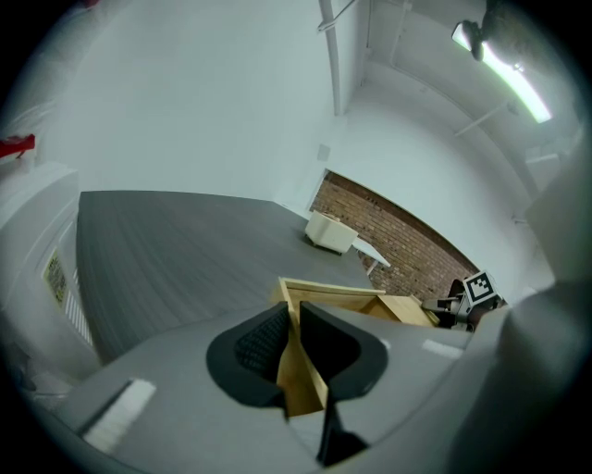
How far from the camera would you say the spot at pixel (x=349, y=191) is? I need it in meters. A rough figure will do.
Answer: Estimated at 1.9 meters.
Could you work out the distance between the spot at pixel (x=389, y=181) and the spot at pixel (x=407, y=146)? I need it in meters. A rough figure will do.
Answer: I'd say 0.6 meters.
Need to know the nearer one: the spot at pixel (x=187, y=186) or the spot at pixel (x=389, y=181).
Answer: The spot at pixel (x=187, y=186), by the look of it.
Depth to the spot at pixel (x=407, y=146), please. I need it in meters. A rough figure will do.
Answer: Looks like 1.4 meters.
Tell me the distance between the camera and the spot at pixel (x=288, y=230). I need it in meters. A rough figure will do.
Answer: The depth is 0.6 meters.
Tell me the distance between the camera and the spot at pixel (x=388, y=143). I need it in meters. A rough figure will do.
Answer: 1.5 meters or so.
